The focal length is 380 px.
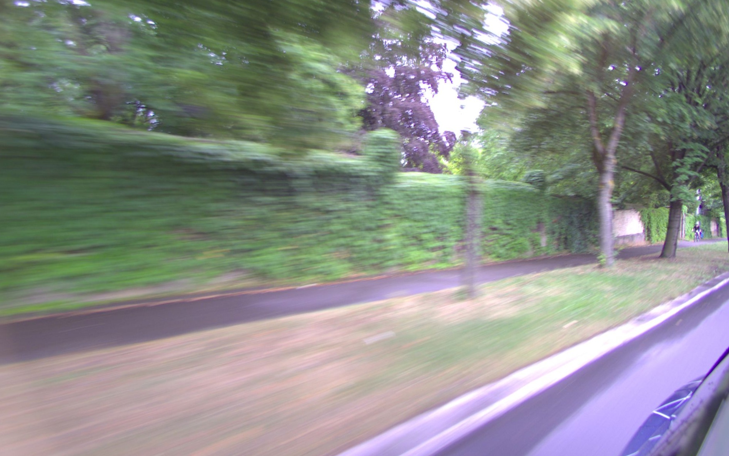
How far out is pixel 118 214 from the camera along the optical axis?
5624mm

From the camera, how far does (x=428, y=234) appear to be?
412 inches

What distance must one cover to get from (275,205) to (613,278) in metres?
7.81

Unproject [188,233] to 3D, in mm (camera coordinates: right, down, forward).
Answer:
(-3018, 94, 6493)

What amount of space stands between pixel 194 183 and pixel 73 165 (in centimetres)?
162

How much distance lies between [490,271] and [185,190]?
7.79m

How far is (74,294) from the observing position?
5.42m

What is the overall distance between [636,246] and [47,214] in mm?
27431

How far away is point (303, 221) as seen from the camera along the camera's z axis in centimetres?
773

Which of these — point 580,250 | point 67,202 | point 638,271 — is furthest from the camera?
point 580,250

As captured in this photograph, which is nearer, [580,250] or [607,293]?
[607,293]

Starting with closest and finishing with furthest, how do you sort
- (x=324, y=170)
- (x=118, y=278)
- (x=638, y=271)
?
(x=118, y=278) < (x=324, y=170) < (x=638, y=271)

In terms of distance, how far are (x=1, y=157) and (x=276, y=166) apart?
3857 mm

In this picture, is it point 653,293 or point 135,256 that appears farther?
point 653,293

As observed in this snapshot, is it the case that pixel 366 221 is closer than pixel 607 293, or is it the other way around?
pixel 607 293

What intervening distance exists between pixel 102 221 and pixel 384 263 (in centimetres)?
571

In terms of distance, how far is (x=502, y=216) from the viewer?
13.2 meters

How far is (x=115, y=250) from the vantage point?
5.59 meters

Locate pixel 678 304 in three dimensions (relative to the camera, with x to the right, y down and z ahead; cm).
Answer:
(565, 132, 697)

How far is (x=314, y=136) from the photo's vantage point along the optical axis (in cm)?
564

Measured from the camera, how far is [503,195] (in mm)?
13082

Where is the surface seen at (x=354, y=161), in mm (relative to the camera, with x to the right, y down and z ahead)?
(-221, -1442, 8643)

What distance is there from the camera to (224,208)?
22.3 feet
